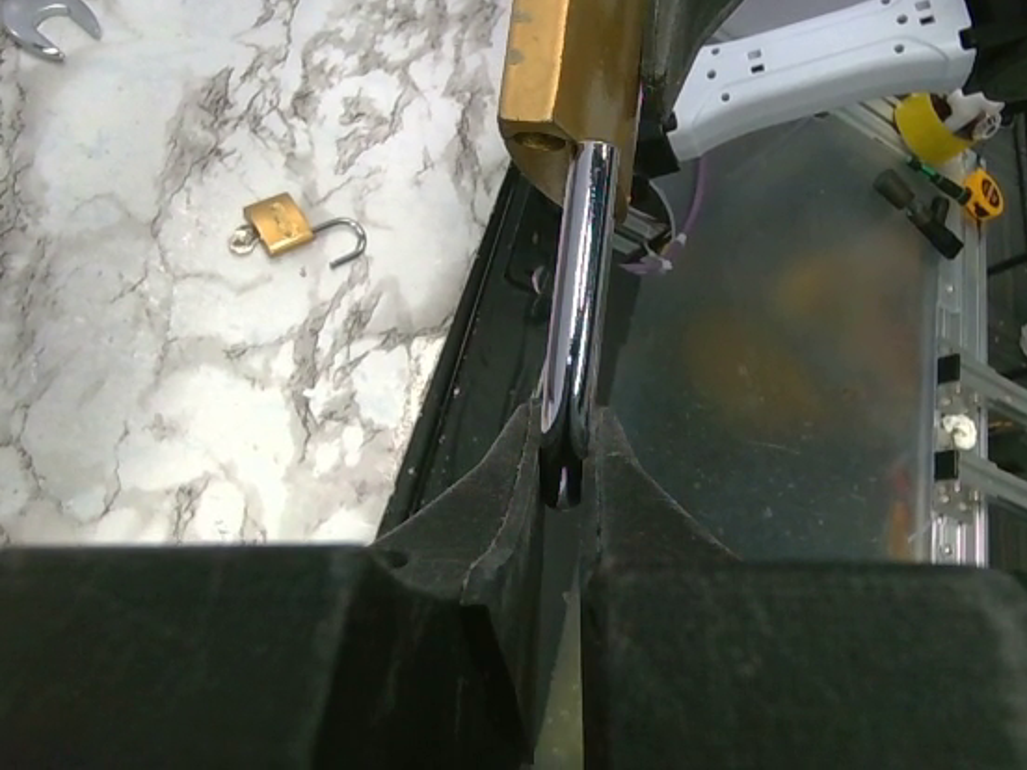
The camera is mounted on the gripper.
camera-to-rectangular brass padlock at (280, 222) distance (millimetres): 481
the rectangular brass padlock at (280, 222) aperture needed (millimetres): 31
